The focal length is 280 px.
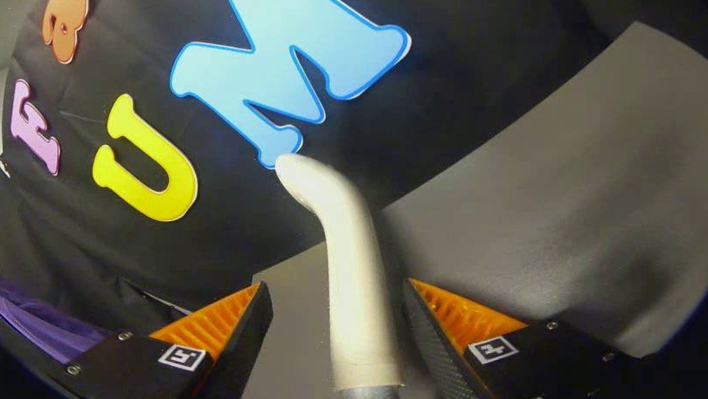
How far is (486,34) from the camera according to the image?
34.2cm

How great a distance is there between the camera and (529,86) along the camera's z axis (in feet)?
1.290

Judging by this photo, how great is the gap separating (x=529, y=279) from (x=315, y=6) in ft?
1.477

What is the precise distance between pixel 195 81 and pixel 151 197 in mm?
361

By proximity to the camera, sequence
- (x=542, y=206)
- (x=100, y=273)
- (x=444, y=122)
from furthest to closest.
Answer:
1. (x=100, y=273)
2. (x=444, y=122)
3. (x=542, y=206)

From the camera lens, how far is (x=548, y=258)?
0.453ft

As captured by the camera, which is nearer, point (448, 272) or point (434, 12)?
point (448, 272)

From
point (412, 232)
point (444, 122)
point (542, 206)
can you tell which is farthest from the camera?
point (444, 122)

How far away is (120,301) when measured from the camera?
2.408 ft

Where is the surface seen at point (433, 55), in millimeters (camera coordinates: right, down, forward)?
(129, -249, 373)

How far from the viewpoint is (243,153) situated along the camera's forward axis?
0.496m

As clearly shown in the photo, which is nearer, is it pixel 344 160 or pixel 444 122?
pixel 444 122

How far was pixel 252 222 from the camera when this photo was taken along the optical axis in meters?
0.610

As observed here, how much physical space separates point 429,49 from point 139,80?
0.536 metres

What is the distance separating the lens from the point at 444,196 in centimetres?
22.9

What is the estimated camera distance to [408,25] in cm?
34.2

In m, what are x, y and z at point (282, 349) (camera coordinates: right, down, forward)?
(-0.068, 0.180, 0.249)

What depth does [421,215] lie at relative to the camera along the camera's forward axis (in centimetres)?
23.7

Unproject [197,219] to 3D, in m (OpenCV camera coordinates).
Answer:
(-0.372, 0.066, 0.608)

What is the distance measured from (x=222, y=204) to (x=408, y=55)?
503mm

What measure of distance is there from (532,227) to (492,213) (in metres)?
0.034

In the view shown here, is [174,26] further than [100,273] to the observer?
No

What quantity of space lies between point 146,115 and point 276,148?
29.3cm
